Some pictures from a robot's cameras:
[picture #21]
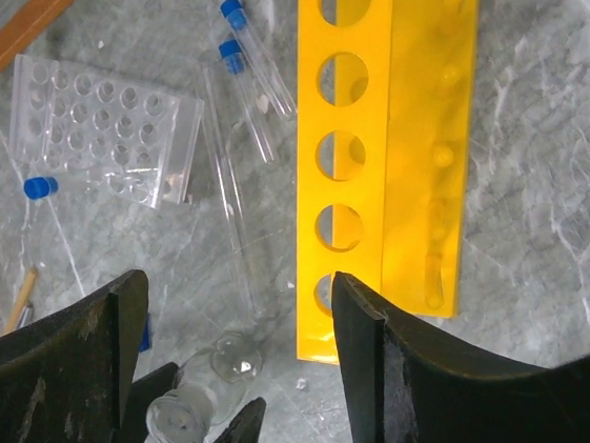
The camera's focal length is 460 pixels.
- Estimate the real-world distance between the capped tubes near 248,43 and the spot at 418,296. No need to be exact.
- 189 millimeters
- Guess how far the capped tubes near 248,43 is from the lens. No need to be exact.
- 292 millimeters
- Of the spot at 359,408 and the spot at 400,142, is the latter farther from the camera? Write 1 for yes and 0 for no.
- 1
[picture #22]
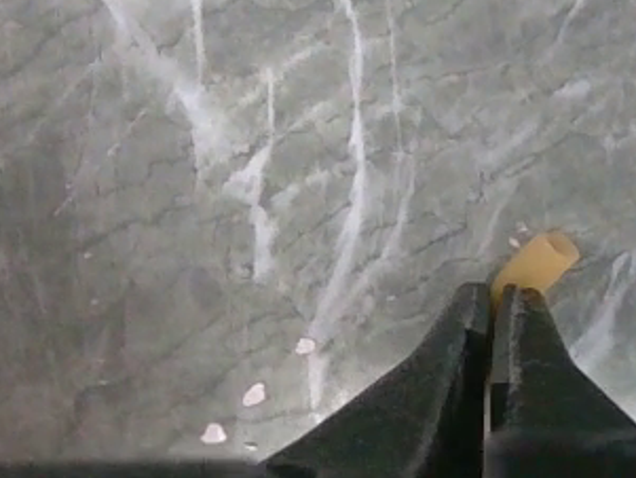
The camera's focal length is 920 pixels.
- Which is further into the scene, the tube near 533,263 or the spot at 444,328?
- the tube near 533,263
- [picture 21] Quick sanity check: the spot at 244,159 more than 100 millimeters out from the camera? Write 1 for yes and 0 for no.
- 1
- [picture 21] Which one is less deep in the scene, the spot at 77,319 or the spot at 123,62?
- the spot at 77,319
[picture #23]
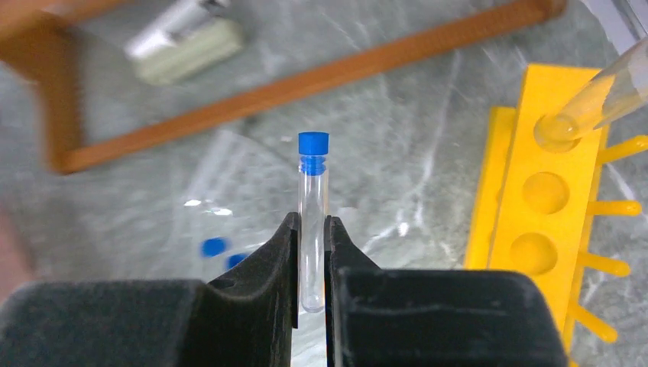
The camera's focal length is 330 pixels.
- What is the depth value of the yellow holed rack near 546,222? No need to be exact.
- 168 millimeters
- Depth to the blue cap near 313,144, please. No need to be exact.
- 138 millimeters
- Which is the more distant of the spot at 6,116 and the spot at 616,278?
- the spot at 6,116
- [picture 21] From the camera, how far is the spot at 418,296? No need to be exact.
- 278 millimeters
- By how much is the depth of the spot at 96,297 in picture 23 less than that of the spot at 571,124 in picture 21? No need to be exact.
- 223 millimeters
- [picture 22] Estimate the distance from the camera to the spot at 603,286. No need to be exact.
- 145 millimeters
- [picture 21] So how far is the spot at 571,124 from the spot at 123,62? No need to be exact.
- 285 millimeters
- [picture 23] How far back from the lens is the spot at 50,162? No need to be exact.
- 343 millimeters
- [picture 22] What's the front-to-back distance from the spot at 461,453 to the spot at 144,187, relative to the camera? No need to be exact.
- 78 millimeters
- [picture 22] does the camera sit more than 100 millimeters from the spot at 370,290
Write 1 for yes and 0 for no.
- 1
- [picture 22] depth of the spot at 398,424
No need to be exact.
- 90 millimeters
